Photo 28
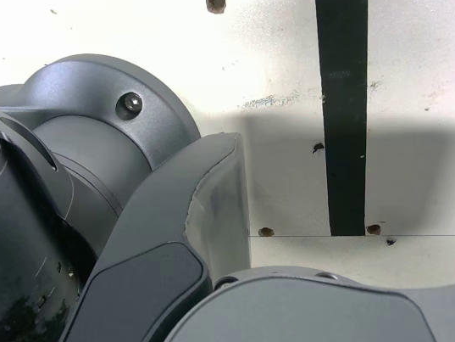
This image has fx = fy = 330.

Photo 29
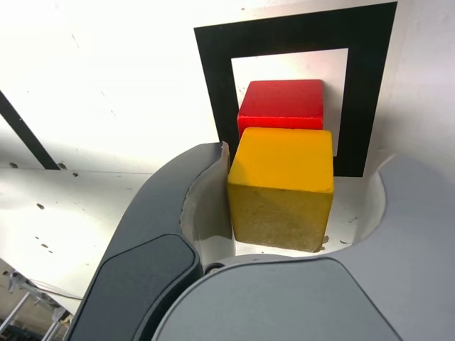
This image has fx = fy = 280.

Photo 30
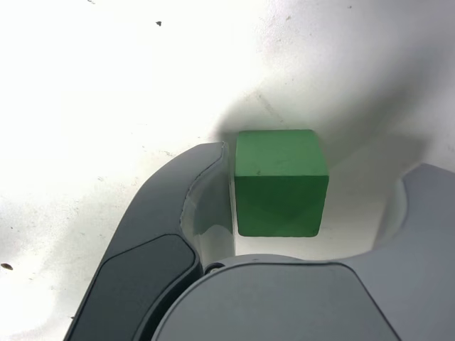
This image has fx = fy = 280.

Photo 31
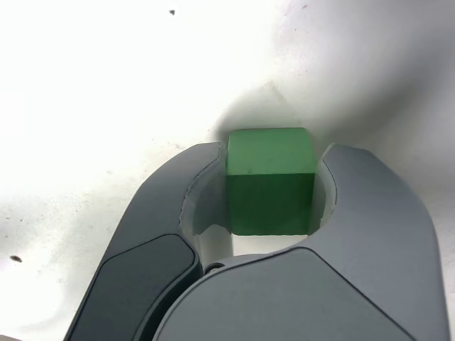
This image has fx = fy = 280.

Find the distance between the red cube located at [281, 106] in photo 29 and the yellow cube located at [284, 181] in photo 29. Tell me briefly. My estimate is 48 mm.
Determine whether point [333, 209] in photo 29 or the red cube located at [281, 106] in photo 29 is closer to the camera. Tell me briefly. That's the red cube located at [281, 106] in photo 29.
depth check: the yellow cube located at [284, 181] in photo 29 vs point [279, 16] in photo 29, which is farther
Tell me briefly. I'd go with point [279, 16] in photo 29.
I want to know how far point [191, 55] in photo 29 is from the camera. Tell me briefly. That's 160 mm.
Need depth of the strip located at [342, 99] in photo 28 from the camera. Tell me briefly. 152 mm or so.
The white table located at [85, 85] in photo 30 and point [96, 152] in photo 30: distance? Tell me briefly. Close to 43 mm.
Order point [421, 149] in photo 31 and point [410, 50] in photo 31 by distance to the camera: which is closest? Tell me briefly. Point [410, 50] in photo 31 is closest.
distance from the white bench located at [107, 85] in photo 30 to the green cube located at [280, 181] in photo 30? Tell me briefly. Just about 100 mm.
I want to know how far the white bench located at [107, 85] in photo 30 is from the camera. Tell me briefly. Approximately 142 mm.
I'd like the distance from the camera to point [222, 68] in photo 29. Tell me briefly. Point [222, 68] in photo 29 sits about 162 mm away.
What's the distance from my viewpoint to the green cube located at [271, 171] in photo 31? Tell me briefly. It's 112 mm away.
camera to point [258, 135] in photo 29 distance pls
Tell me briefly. It's about 128 mm away.
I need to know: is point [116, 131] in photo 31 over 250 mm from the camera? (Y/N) N
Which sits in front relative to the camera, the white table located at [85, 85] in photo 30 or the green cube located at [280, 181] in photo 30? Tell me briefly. The green cube is nearer.
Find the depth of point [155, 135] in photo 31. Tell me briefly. Somewhere near 161 mm.
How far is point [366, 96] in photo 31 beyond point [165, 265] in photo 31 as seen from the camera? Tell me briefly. About 68 mm.
